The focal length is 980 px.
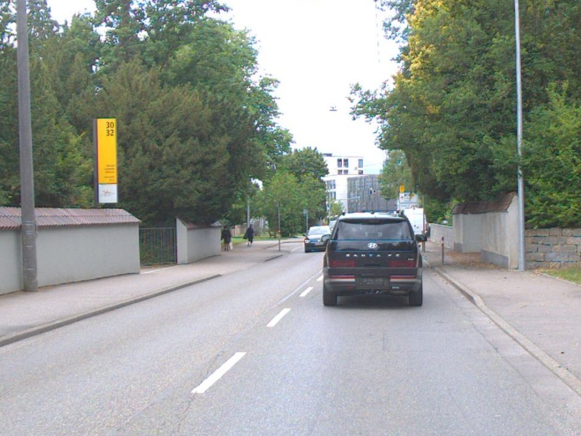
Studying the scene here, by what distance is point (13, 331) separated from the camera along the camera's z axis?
52.0 feet

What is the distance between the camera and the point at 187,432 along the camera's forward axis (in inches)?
290

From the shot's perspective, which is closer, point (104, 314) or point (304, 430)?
point (304, 430)

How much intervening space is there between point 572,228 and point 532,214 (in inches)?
48.0

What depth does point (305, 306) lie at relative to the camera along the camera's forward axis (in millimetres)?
19538

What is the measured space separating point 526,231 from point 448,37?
245 inches

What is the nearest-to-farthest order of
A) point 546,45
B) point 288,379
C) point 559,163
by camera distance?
1. point 288,379
2. point 559,163
3. point 546,45

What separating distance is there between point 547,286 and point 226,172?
1062 inches

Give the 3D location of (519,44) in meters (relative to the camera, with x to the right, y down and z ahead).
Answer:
(6.70, -4.83, 28.35)

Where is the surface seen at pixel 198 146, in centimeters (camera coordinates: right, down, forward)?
(-437, -323, 4716)

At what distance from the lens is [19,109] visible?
1012 inches

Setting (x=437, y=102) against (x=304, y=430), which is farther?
(x=437, y=102)

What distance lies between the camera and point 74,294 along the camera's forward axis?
24.7m

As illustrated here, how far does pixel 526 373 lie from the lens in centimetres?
1028

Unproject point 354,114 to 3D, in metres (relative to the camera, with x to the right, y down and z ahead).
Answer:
(2.35, -3.58, 35.46)

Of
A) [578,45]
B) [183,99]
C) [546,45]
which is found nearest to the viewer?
[546,45]

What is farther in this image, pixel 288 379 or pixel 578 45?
pixel 578 45

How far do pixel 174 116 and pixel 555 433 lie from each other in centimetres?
3730

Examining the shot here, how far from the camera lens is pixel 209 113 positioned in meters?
44.9

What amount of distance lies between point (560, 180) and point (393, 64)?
11.3m

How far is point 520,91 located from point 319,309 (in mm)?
12418

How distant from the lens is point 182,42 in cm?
5234

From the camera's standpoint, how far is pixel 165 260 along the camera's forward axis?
142 feet
